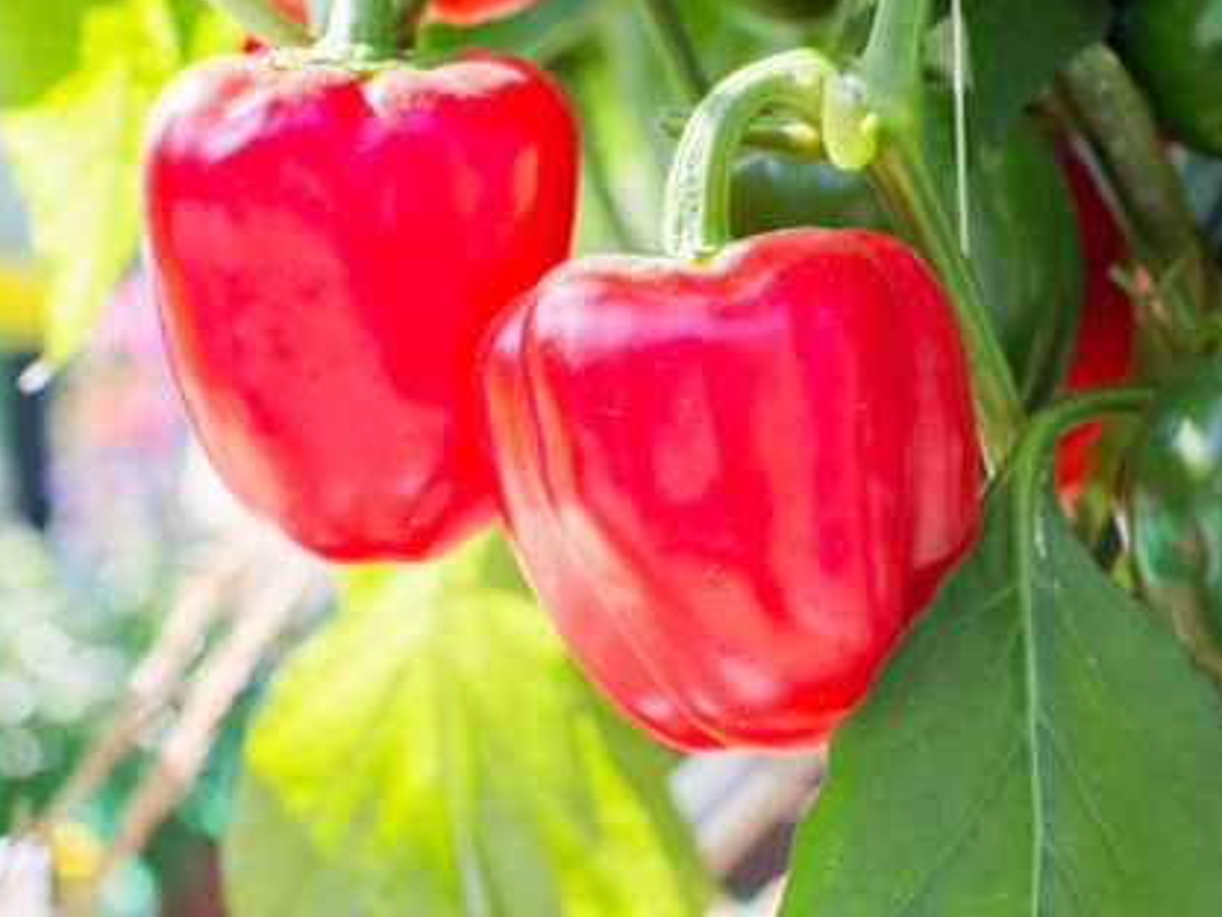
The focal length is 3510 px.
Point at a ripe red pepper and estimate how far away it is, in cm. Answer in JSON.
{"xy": [351, 280], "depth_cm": 66.2}
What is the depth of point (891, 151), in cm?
64.2
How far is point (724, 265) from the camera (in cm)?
62.0
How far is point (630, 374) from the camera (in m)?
0.61
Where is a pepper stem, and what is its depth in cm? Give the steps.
Location: (724, 139)
Opposite edges: (665, 248), (797, 51)
Size in the image = √((797 − 665)² + (248 − 51)²) = 237 px
True size ≈ 4.3 cm
Distance from the camera = focal length × true size ÷ size in the image = 3510 × 4.3 ÷ 237 = 63.7 cm
